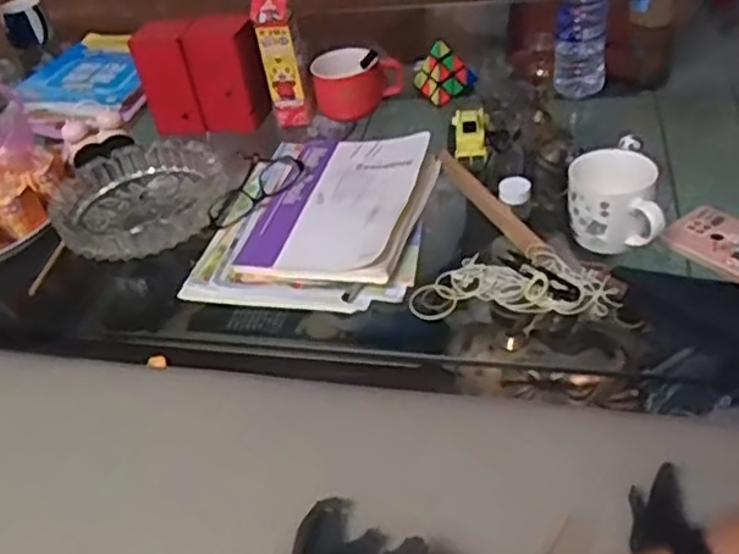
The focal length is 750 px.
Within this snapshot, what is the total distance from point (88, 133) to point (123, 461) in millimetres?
440

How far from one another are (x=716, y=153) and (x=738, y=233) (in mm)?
1047

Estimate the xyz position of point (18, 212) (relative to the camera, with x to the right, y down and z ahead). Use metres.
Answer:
(-0.434, -0.080, 0.907)

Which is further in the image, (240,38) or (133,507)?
(240,38)

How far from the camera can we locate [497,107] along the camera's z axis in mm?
1425

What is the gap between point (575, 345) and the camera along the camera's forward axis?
86.8 centimetres

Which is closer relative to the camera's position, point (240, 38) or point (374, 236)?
point (374, 236)

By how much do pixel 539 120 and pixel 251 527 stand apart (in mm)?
925

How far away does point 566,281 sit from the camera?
750 mm

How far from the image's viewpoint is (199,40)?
1.04m

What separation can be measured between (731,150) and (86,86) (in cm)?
135.2

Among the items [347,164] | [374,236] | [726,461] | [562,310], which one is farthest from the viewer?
[347,164]

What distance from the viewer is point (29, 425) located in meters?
0.86

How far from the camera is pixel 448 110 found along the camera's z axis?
1117 mm

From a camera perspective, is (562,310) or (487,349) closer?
(562,310)

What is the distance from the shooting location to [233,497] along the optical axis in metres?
0.86

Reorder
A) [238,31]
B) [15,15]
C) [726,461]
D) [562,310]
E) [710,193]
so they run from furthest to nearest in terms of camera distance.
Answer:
[710,193]
[15,15]
[238,31]
[562,310]
[726,461]

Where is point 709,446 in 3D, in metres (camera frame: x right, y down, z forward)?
(0.295, 0.147, 0.661)

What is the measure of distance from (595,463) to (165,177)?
0.65 m

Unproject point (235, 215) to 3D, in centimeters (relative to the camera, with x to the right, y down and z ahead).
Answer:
(-16.7, -7.7, 92.2)

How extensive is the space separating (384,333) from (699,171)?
1.03 metres

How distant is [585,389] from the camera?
84.3cm

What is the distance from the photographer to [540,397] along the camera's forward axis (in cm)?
86.1
